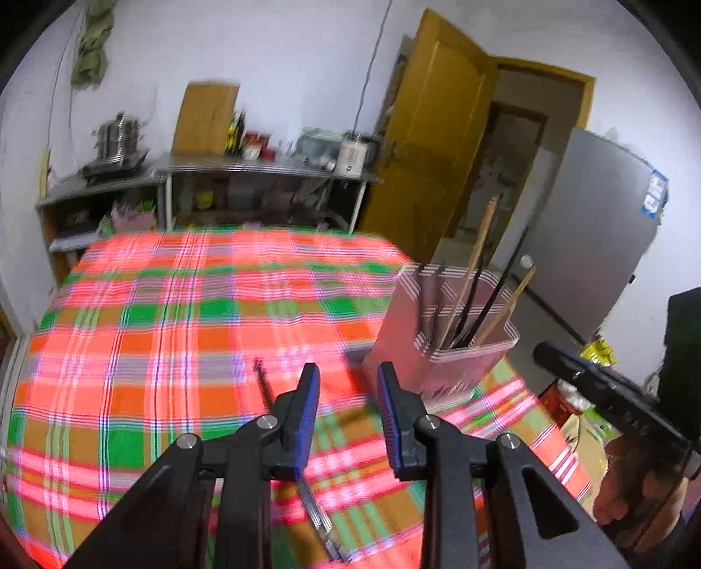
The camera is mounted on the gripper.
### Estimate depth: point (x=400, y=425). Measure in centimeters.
7.8 cm

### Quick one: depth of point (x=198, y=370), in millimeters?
263 mm

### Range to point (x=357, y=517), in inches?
7.3 in

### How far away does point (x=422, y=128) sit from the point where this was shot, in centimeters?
135.8 cm

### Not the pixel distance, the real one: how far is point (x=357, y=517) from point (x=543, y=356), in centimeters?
20.5 cm

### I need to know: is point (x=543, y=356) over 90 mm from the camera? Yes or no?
Yes

